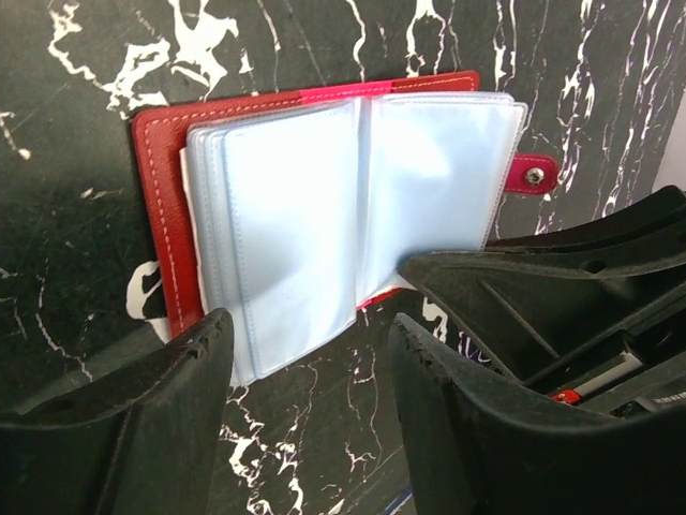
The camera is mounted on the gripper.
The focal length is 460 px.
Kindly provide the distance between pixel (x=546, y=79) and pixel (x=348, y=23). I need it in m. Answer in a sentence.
The actual distance between pixel (x=546, y=79) and pixel (x=348, y=23) is close to 0.161 meters.
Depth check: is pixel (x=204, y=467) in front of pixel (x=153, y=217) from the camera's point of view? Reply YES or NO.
YES
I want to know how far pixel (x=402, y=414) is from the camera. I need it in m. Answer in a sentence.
The estimated depth of pixel (x=402, y=414) from the camera is 0.126 meters.
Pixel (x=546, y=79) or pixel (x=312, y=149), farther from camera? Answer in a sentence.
For pixel (x=546, y=79) versus pixel (x=312, y=149), the deeper object is pixel (x=546, y=79).
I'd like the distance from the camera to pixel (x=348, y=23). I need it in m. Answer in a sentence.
The distance from the camera to pixel (x=348, y=23) is 0.163 meters.
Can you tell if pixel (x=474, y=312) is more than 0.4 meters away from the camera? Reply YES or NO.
NO
